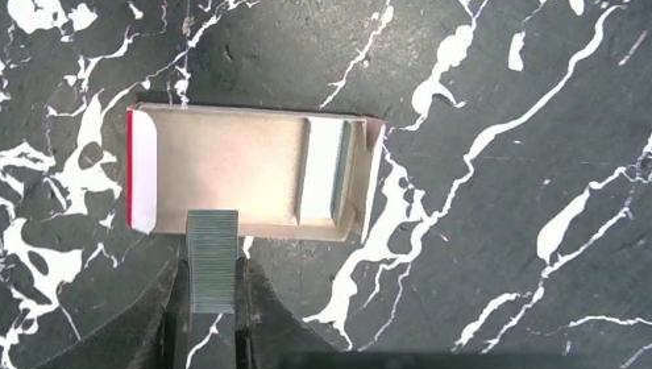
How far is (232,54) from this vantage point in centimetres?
16.8

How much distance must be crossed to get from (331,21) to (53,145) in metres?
0.092

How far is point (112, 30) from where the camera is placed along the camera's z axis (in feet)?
0.523

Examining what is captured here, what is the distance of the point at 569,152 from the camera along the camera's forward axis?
19.9cm

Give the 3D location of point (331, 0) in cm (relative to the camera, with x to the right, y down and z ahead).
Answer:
(0.1, -5.3, 16.8)

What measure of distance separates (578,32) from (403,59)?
53 mm

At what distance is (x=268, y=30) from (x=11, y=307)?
0.128 meters

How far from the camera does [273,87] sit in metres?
0.174

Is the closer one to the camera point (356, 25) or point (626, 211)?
point (356, 25)

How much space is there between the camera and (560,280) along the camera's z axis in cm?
21.7

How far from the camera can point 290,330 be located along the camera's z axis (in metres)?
0.093

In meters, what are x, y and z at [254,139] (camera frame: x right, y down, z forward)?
(-0.022, -0.014, 0.175)

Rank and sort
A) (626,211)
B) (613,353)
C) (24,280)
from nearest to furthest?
(24,280), (626,211), (613,353)

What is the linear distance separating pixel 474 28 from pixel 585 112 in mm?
47

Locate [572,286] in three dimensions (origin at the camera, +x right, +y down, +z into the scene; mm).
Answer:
(88, 37, 219)

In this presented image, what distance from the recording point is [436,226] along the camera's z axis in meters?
0.201

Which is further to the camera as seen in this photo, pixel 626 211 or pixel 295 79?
pixel 626 211

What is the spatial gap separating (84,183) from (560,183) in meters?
0.156

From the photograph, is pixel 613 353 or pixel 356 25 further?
pixel 613 353

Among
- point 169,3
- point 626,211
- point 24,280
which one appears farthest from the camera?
point 626,211

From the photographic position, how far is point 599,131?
198 mm

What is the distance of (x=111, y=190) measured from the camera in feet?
0.576
